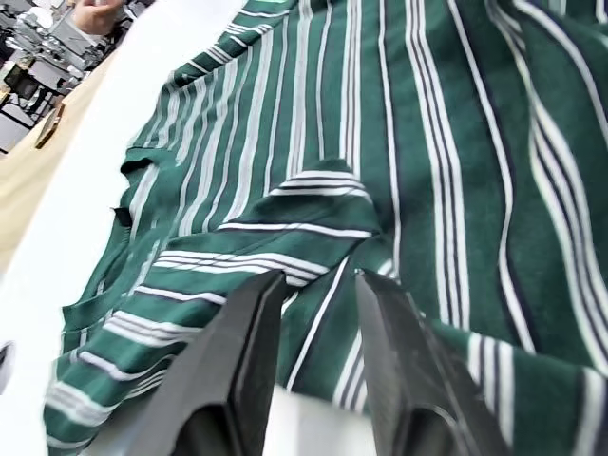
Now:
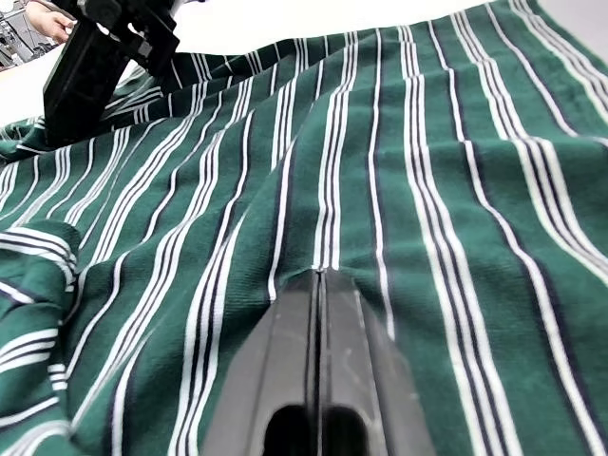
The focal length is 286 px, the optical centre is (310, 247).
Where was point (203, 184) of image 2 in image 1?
[432, 118]
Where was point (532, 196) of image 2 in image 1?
out of view
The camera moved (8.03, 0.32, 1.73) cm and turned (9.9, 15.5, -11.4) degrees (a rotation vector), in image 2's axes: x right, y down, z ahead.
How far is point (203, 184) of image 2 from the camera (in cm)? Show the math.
Same point in image 1: (432, 118)
Lens distortion: small
Without the rotation = (432, 118) rotated by (-9.9, -15.5, 11.4) degrees = (360, 197)
Disparity in x = 360 - 203 = 157 px
Pixels from centre = 360 - 310 = 50 px
Depth = (focal length × move right - pixels from centre × move ahead) / disparity = (286 × 8.03 - 50 × 1.73) / 157 = (2296.58 - 86.5) / 157 = 2210.08 / 157 = 14.1 cm
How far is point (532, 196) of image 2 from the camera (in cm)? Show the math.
Same point in image 1: out of view, so can't triangulate
Estimated depth ≈ 9.5 cm
